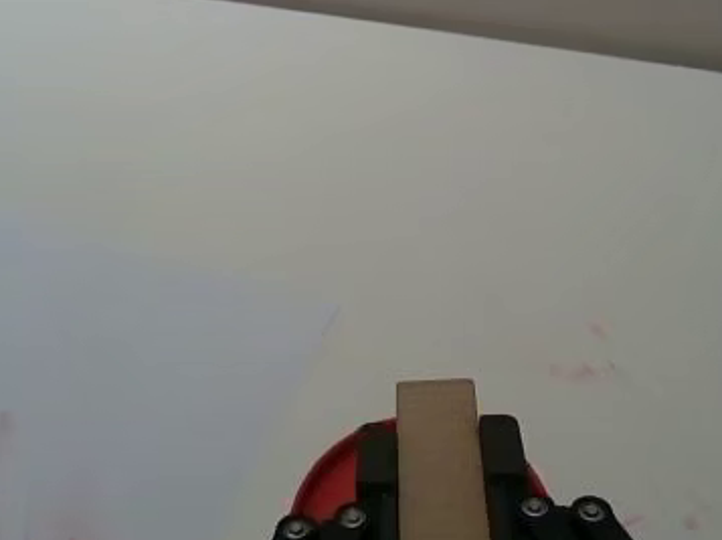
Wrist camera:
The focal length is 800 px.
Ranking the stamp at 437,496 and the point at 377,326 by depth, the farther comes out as the point at 377,326.
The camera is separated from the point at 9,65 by 36.3 centimeters.
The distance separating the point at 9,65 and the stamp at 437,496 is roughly 30.4 centimeters.
